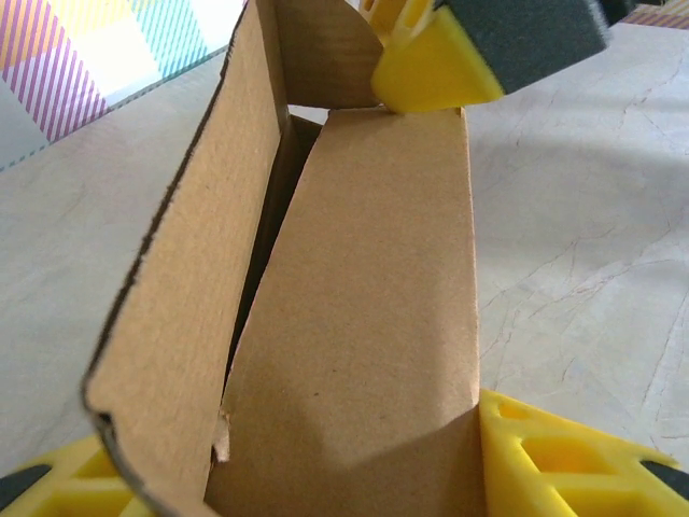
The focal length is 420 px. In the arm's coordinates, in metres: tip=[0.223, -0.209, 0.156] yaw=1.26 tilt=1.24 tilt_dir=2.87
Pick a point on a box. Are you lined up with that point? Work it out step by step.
Box: at (338, 327)
Spot straight below the gripper: (341, 419)
Gap right in the picture ≈ 0.002 m
Gap up in the picture ≈ 0.011 m
Picture right, in the arm's axes = (cos(yaw), sin(yaw)) = (cos(1.26), sin(1.26)) = (0.306, 0.952)
Picture up, in the arm's axes = (-sin(yaw), cos(yaw)) = (-0.952, 0.306)
Move = gap right × picture right + gap up × picture up = 0.002 × (0.306, 0.952) + 0.011 × (-0.952, 0.306) = (-0.010, 0.005) m
Goal = tip + move = (0.223, -0.209) + (-0.010, 0.005) = (0.213, -0.204) m
Distance to move = √((-0.010)² + 0.005²) = 0.011 m
Lined up (within 0.02 m)? 0.011 < 0.02, so yes
